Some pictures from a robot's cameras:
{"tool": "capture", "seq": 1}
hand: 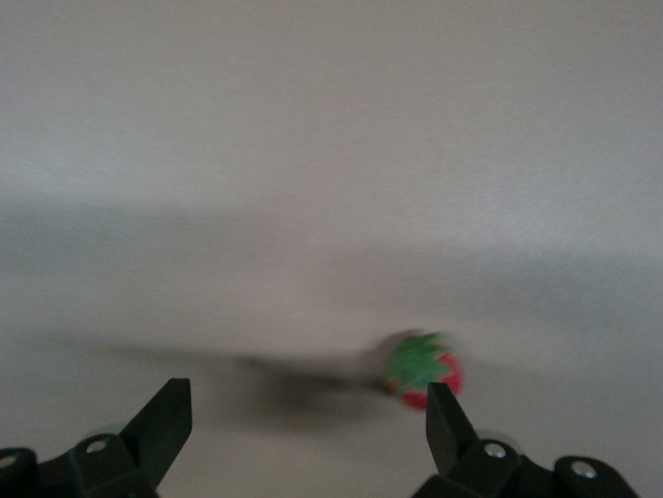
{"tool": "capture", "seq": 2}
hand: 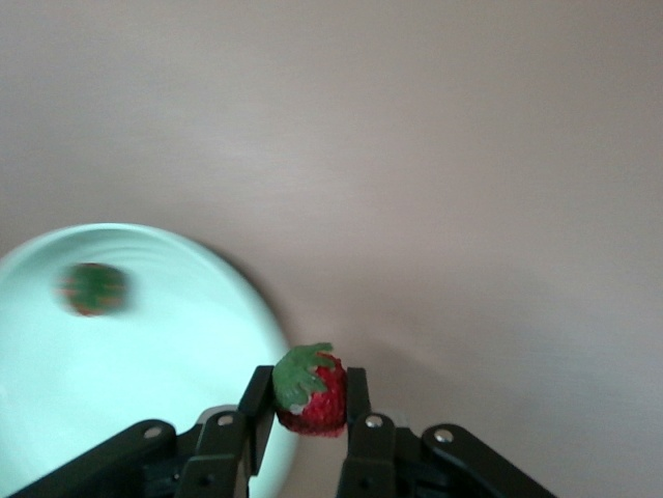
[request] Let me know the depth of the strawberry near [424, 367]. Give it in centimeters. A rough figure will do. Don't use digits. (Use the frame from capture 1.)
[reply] sixteen centimetres
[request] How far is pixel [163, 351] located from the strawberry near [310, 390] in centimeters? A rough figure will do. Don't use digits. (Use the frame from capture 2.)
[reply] fourteen centimetres
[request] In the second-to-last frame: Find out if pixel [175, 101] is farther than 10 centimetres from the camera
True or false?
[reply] true
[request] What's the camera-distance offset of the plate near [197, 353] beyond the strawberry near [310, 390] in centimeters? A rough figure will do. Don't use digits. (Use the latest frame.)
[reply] eleven centimetres
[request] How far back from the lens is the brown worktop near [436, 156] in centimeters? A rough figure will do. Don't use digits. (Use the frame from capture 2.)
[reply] twenty-three centimetres
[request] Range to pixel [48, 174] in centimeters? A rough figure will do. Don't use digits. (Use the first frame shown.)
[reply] seventeen centimetres
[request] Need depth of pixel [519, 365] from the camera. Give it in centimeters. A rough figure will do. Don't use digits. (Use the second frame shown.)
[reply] twenty-four centimetres
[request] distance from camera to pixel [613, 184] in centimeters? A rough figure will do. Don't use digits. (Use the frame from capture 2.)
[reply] twenty-three centimetres
